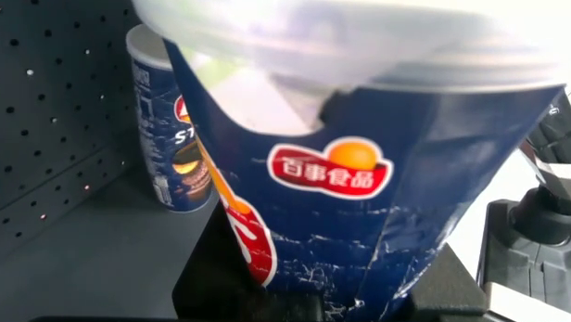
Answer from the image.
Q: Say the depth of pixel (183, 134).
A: Roughly 0.266 metres
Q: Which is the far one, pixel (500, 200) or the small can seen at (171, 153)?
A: Pixel (500, 200)
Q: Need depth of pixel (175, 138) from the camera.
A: Roughly 0.267 metres
